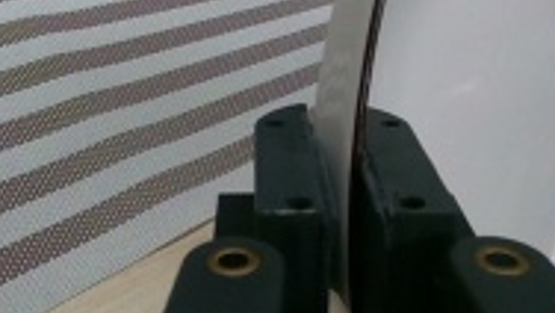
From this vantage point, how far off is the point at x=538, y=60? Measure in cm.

17.4 cm

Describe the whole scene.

A dark gripper with brass-coloured rings on its jaws holds a thin, flat, greyish object upright. To the left is a woven surface with white and brownish stripes, with a bit of light wood-like surface below it. The right side of the view is a plain, pale surface.

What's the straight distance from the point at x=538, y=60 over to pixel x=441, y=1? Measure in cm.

4.3 cm

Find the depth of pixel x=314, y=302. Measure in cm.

8.0 cm

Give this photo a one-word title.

Gripper

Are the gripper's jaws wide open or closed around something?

Closed around something thin

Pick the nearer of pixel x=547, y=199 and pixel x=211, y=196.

Pixel x=547, y=199

